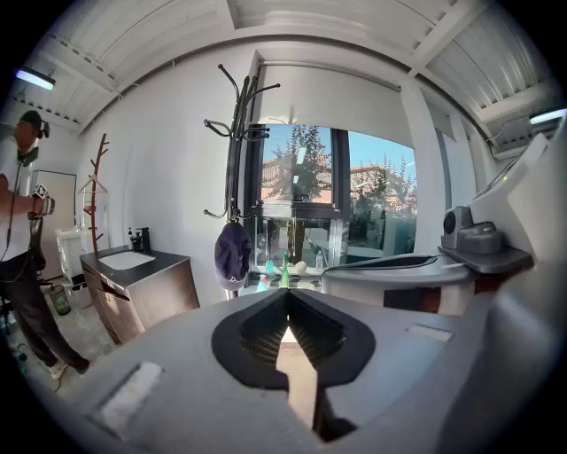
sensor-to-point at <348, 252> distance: 1.077 m
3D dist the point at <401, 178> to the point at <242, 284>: 1.557 m
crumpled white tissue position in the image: crumpled white tissue not visible
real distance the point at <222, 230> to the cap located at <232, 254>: 0.078 m
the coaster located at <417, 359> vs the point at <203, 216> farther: no coaster in this image
